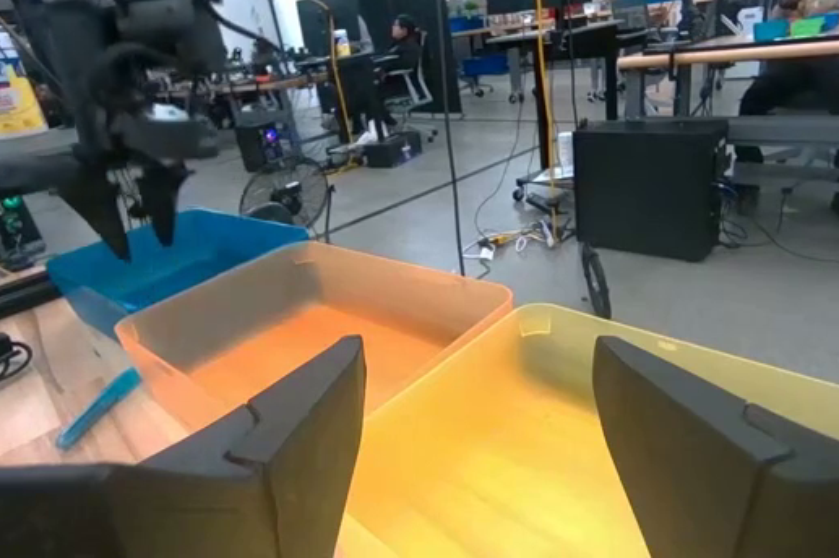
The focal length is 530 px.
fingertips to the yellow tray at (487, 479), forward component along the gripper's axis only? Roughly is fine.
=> 14 cm
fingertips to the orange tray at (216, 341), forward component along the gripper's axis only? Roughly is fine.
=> 31 cm
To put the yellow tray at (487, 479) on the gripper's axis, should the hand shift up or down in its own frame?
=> down
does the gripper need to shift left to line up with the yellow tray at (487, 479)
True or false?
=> false
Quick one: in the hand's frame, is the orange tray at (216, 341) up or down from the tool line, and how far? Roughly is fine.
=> down 17 cm
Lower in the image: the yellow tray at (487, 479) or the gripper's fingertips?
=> the yellow tray at (487, 479)
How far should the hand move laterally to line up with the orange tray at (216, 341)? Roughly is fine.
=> left 20 cm
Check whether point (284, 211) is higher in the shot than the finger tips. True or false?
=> true
